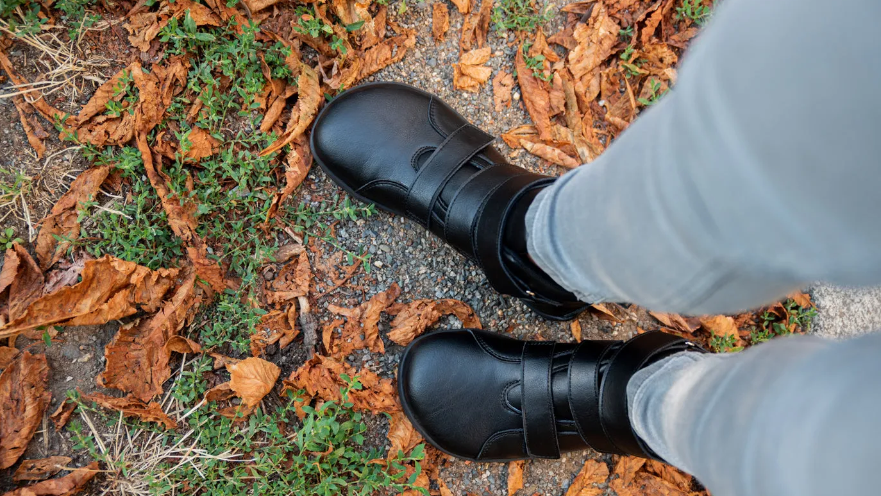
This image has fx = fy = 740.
Jaw opening for the black leather shoe near x=525, y=393? Answer in a sentence. -> A grasp on the black leather shoe near x=525, y=393 requires a jaw opening of about 9.4 cm.
Please tell me the depth of the black velcro closure strap near x=620, y=381 as seen from the camera. Answer in a sentence. -> The black velcro closure strap near x=620, y=381 has a depth from the camera of 52.6 cm.
Please report the distance between the lens and the dry brown leaf near x=147, y=347. Answer in a sentence. -> From where the picture was taken, the dry brown leaf near x=147, y=347 is about 57.8 cm away.
